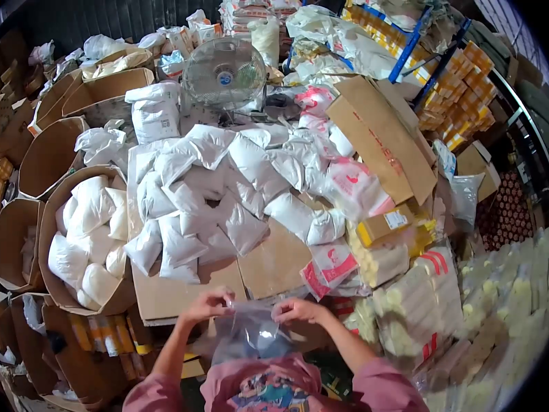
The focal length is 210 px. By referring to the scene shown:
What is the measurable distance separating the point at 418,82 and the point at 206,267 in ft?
6.426

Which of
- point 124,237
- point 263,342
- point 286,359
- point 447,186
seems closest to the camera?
point 286,359

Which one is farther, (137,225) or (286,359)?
(137,225)

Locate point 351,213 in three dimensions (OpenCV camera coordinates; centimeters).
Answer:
(33.5, 3.2, 87.9)

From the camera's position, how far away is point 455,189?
1.373 meters

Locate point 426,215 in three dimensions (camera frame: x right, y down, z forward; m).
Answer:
(1.005, 0.064, 1.129)

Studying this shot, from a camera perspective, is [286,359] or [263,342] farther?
[263,342]

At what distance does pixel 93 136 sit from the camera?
89.2 centimetres

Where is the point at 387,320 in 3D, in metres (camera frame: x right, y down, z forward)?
(0.593, 0.580, 0.855)

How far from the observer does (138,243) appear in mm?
719

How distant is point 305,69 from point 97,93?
200.7 cm

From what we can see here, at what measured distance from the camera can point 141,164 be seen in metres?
0.868

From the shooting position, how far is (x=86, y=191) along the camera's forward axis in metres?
0.823

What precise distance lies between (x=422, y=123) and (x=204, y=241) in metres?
1.963

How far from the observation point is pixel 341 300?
1.283 metres

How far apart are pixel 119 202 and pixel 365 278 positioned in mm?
1291

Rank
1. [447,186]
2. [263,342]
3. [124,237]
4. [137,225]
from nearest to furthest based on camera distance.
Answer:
[263,342], [137,225], [124,237], [447,186]

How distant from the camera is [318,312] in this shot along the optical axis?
0.461 m

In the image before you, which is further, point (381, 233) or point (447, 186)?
point (447, 186)

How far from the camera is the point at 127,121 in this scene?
129.2 centimetres

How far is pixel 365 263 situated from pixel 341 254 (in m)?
0.126

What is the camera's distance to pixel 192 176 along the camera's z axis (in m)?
0.798

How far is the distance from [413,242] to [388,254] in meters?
0.367
